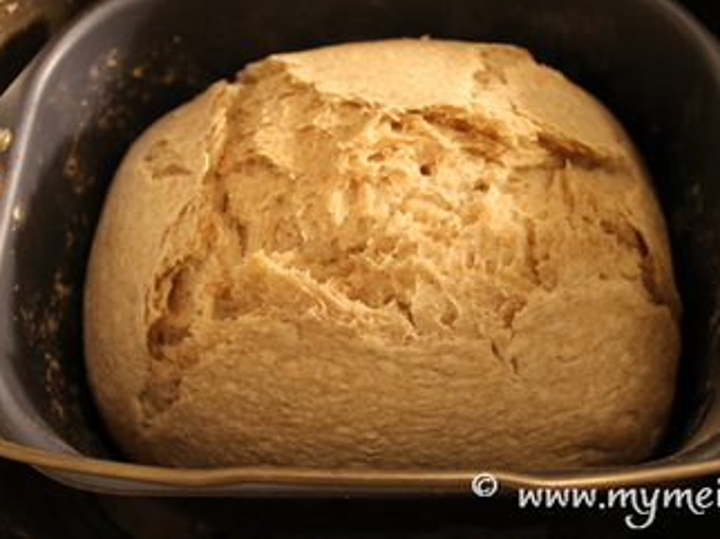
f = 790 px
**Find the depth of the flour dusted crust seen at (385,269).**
Estimated at 18.5 centimetres.

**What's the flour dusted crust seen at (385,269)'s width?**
roughly 14.0 centimetres

